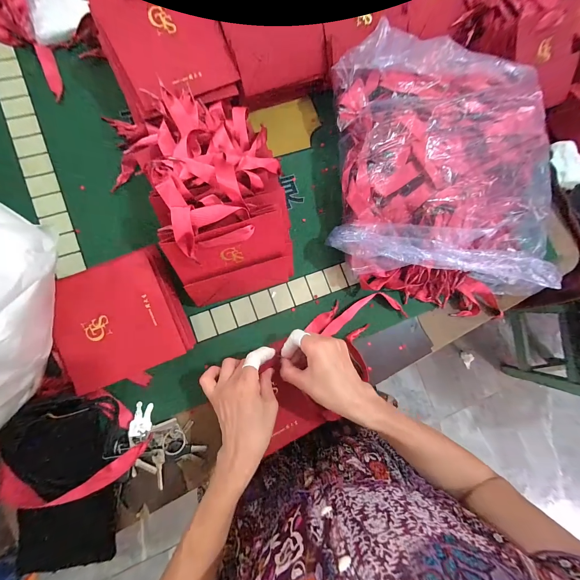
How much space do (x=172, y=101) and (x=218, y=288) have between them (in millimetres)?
236

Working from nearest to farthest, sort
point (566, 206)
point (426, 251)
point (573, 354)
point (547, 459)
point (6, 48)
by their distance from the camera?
point (426, 251)
point (6, 48)
point (566, 206)
point (573, 354)
point (547, 459)

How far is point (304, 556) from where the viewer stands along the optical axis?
0.247 metres

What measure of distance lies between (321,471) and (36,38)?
73.0 cm

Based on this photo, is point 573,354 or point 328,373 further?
point 573,354

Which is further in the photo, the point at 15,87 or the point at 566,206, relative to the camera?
the point at 566,206

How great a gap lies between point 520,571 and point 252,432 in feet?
0.830

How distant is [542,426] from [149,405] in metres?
1.304

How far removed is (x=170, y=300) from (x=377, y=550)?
33.5cm

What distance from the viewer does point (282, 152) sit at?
0.449m

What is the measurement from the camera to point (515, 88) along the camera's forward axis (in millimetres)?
350

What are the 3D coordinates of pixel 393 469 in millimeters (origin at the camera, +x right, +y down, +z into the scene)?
(133, 230, 343)

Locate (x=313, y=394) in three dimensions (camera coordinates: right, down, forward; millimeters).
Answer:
(29, 128, 329)

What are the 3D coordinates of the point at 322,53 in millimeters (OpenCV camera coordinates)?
(48, -356, 402)

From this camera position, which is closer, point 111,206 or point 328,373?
point 328,373

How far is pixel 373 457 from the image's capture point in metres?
0.352

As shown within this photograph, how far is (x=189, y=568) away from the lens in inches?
10.76

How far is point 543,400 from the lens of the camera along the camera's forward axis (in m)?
0.952

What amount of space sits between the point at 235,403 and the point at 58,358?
0.231 metres

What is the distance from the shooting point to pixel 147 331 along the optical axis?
341 millimetres

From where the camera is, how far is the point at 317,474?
0.344 meters

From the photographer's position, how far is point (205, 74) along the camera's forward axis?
0.372 m

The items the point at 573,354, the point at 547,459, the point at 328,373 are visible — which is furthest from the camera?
the point at 547,459
